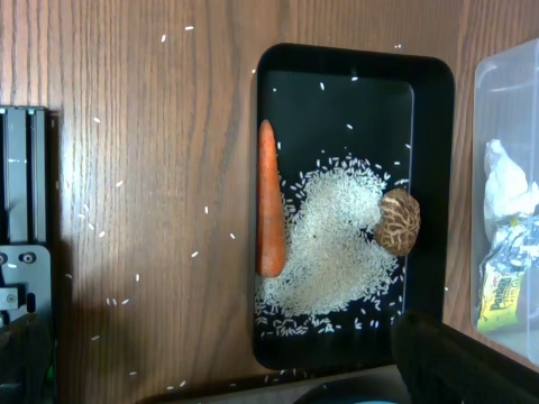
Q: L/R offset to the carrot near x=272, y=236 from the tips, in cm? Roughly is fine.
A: 4 right
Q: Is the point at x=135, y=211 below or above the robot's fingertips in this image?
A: above
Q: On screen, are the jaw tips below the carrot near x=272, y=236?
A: yes
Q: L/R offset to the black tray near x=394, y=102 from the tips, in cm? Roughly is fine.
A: 17 right
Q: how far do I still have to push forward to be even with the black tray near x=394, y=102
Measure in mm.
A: 290
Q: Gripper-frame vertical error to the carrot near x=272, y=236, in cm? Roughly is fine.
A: 9 down
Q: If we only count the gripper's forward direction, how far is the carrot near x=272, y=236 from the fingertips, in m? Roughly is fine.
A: 0.20
